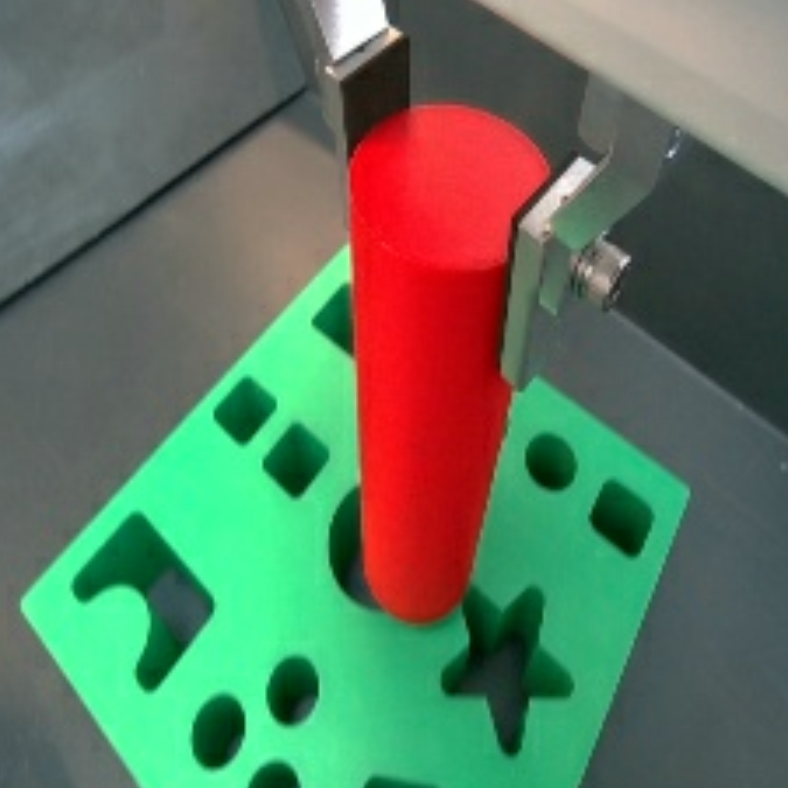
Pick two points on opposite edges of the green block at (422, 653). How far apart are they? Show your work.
Real size ≈ 22.8 cm
Edges: (155, 457), (584, 772)
Apparent size = √((584 − 155)² + (772 − 457)²) = 532 px
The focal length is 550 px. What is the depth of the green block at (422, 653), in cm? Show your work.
Distance = focal length × real size / apparent size = 550 × 22.8 / 532 = 23.6 cm
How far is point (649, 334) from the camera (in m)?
0.39
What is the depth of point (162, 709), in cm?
22.5
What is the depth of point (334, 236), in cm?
43.3
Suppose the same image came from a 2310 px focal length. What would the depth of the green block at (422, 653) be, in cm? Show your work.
Distance = focal length × real size / apparent size = 2310 × 22.8 / 532 = 99.0 cm
